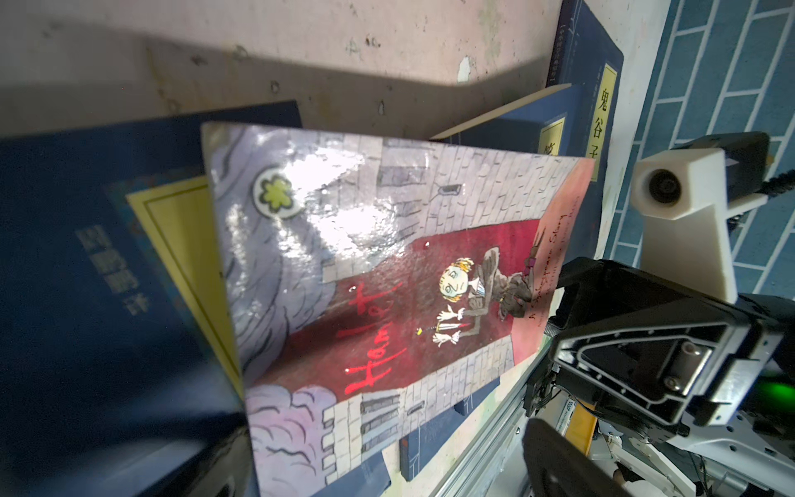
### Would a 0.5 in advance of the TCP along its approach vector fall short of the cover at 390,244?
Yes

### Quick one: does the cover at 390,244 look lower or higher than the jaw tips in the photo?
Higher

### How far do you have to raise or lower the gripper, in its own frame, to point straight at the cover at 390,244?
Up 2.0 in

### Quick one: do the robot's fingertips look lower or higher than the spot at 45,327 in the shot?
Lower

